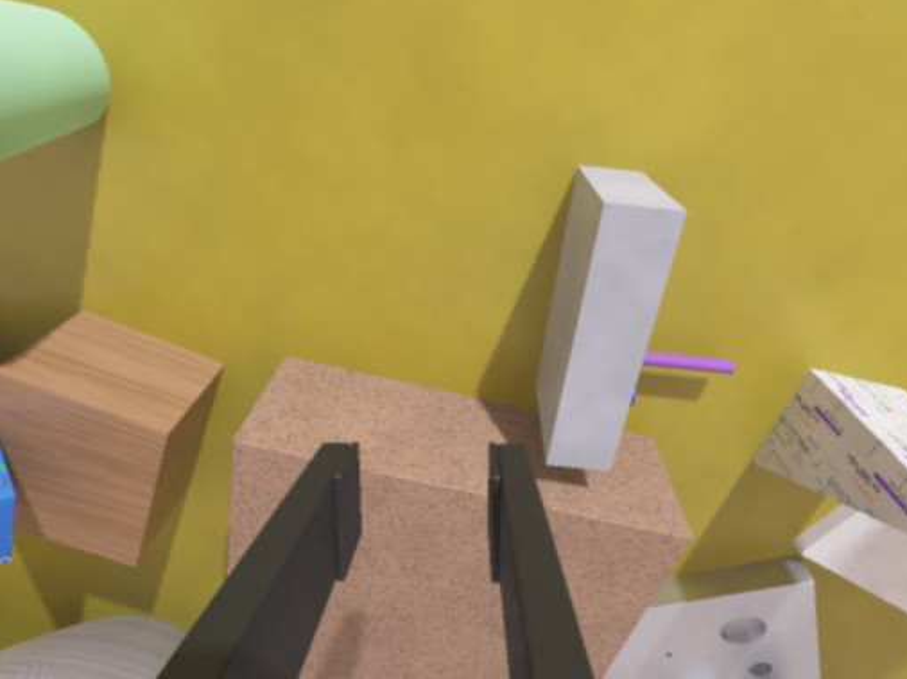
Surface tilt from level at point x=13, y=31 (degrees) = 84
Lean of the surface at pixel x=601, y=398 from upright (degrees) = 90
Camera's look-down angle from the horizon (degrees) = 61
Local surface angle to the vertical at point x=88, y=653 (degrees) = 34
